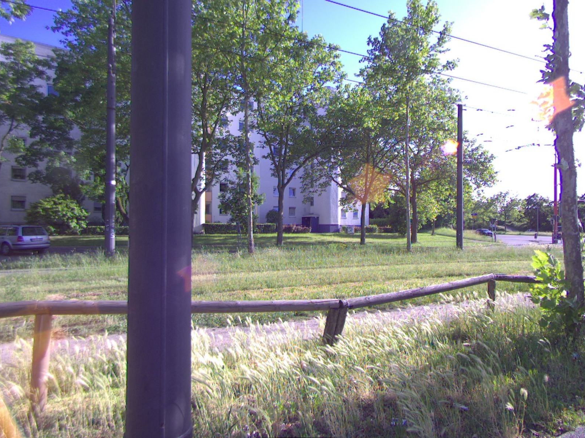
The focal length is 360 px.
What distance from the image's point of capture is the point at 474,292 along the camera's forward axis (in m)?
7.47

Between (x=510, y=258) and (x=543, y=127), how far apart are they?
1298 centimetres

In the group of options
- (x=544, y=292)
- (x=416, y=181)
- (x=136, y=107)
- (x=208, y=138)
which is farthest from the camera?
(x=416, y=181)

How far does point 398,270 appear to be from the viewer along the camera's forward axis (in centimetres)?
1054

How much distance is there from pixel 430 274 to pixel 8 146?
134 feet

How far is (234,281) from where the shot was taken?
827 cm

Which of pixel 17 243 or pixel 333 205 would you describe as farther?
pixel 333 205

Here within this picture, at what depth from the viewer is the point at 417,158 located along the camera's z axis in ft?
106

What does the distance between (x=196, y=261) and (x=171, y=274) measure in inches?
70.4

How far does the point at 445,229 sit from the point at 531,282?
191 ft

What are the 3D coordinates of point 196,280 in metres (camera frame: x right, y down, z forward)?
(-2.10, 1.30, 7.97)

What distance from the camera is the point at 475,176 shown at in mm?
31829

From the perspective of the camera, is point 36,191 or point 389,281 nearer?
point 389,281

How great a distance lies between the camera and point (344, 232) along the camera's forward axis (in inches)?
1732

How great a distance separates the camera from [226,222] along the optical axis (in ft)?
138

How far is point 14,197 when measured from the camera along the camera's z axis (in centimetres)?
3574

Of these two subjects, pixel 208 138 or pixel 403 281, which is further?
pixel 208 138

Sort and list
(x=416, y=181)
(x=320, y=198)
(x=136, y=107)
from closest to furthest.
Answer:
(x=136, y=107)
(x=416, y=181)
(x=320, y=198)

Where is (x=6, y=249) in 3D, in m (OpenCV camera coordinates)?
(-13.81, 1.43, 17.76)

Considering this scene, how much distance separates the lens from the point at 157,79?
6.05 ft

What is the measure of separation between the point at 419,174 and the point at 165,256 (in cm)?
2841

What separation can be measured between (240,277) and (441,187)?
2990 cm

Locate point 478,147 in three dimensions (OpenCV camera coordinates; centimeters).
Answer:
(1660, -612, 3159)
